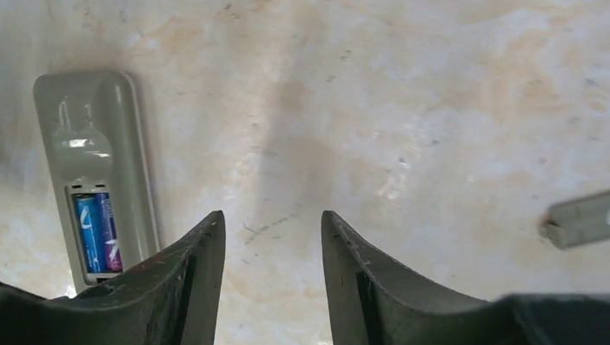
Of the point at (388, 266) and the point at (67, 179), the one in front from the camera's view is the point at (388, 266).
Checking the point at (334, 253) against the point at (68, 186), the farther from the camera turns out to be the point at (68, 186).
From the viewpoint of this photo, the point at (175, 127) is 8 inches away.
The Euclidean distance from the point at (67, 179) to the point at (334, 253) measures 6 inches.
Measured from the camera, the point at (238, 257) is 8 inches away.
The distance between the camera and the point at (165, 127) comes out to 8 inches.
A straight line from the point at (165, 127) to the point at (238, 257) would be 3 inches long.
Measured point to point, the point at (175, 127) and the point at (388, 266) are 6 inches apart.
